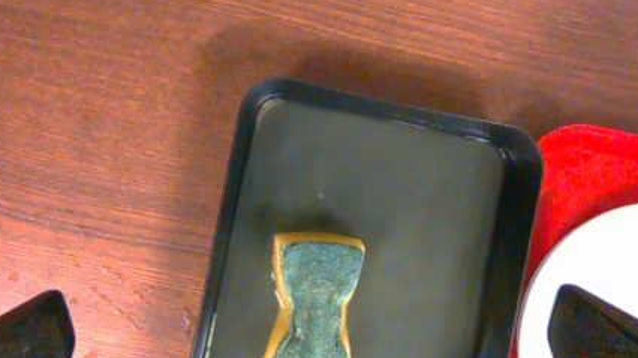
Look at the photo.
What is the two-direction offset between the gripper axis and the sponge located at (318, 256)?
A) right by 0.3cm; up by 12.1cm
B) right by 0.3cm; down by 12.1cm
B) right by 0.3cm; down by 12.1cm
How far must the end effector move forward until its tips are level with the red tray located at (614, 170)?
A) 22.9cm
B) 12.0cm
A) 22.9cm
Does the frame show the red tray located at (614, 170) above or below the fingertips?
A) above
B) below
A) above
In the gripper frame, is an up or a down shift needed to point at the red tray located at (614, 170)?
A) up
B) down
B) down
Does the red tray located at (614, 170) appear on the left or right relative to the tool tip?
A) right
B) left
A) right
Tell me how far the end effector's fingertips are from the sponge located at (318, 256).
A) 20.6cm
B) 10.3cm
A) 20.6cm
